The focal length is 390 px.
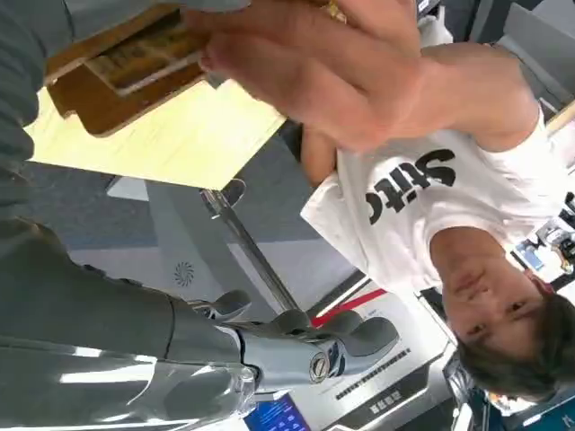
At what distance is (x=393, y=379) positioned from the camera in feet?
22.770

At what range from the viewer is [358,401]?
709.8 cm

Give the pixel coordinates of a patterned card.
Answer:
[139,56]

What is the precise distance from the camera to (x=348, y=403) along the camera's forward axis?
7.166 meters

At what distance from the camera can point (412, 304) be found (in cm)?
702.1

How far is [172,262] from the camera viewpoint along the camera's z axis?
1425mm

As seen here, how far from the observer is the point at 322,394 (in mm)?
7366

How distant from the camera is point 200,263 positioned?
1.378 metres
